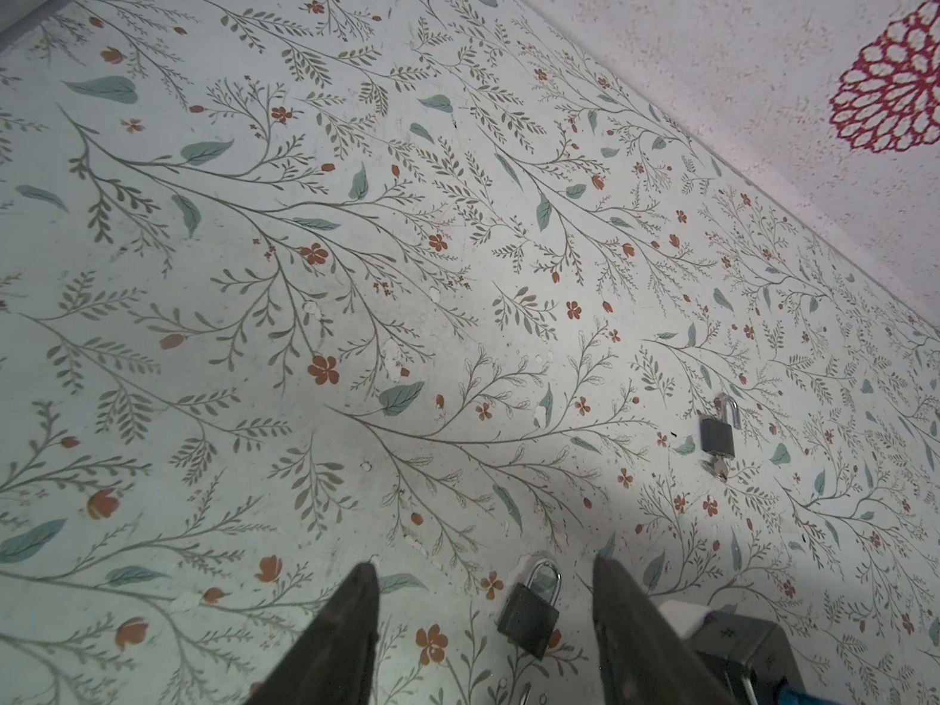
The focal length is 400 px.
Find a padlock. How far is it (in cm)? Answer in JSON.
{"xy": [526, 622], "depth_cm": 24.3}
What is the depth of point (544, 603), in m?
0.253
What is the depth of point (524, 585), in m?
0.259
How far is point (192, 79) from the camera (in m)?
0.271
